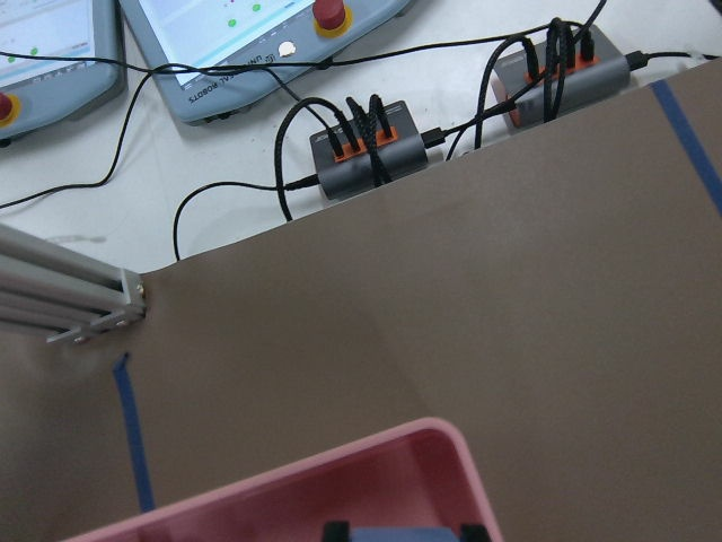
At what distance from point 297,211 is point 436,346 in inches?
8.25

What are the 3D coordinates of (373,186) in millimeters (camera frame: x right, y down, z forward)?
(10, -72, 454)

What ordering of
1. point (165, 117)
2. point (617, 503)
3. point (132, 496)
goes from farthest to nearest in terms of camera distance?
point (165, 117)
point (132, 496)
point (617, 503)

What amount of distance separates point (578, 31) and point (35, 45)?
54.4 cm

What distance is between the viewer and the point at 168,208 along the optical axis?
51.1 centimetres

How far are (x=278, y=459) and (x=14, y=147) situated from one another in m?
0.480

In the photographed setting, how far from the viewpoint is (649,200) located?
32.2 cm

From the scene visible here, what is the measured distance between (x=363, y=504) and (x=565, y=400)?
133 mm

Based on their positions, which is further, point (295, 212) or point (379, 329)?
point (295, 212)

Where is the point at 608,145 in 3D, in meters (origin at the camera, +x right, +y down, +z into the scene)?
(0.158, -0.080, 0.335)

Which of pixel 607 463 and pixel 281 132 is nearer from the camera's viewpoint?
pixel 607 463

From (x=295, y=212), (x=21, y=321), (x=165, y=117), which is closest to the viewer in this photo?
(x=21, y=321)

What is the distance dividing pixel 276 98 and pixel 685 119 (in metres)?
0.351

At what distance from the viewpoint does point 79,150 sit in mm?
551

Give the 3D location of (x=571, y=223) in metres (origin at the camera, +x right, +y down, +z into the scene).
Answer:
(0.131, -0.029, 0.327)

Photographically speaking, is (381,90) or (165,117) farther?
(165,117)

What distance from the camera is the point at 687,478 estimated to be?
0.282 metres

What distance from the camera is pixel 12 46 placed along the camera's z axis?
22.12 inches

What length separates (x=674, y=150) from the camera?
326mm

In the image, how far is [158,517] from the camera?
0.228m

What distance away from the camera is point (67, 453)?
1.165 ft

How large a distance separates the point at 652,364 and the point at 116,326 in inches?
13.58

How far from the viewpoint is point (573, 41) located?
40.9cm
